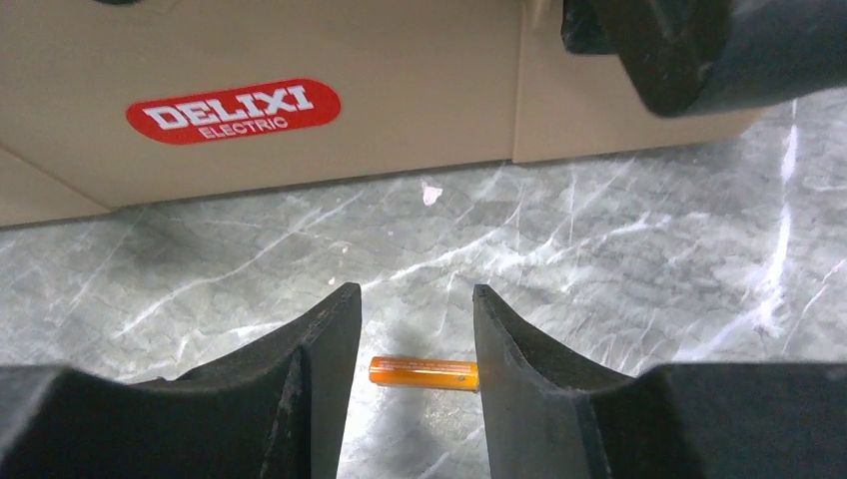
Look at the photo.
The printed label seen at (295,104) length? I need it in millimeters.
78 mm
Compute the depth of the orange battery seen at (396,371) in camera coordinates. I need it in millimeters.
172 mm
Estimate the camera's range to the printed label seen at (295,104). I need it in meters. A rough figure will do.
0.15 m
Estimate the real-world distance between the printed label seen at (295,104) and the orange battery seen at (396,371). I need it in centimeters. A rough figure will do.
11 cm
